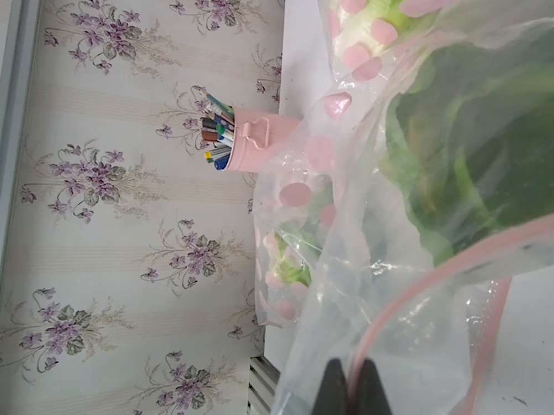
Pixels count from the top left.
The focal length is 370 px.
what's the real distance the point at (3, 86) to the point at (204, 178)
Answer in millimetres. 302 millimetres
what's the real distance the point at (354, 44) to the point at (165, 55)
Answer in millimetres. 475 millimetres
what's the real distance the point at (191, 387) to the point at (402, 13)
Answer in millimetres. 665 millimetres
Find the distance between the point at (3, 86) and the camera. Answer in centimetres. 59.2 centimetres
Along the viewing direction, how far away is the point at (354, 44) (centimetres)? 32.5 centimetres
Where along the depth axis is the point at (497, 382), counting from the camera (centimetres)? 25.6 centimetres
